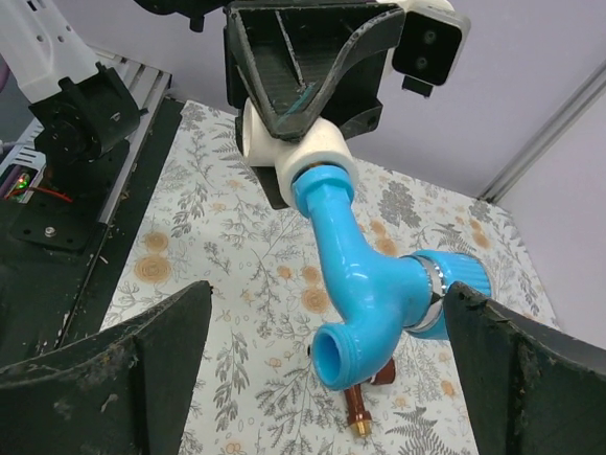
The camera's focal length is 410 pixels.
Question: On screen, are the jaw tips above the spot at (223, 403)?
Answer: Yes.

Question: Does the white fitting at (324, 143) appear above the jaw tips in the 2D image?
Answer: Yes.

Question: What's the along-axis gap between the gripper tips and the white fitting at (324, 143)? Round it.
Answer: 0.07m.

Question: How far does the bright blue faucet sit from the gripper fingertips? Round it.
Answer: 0.02m.

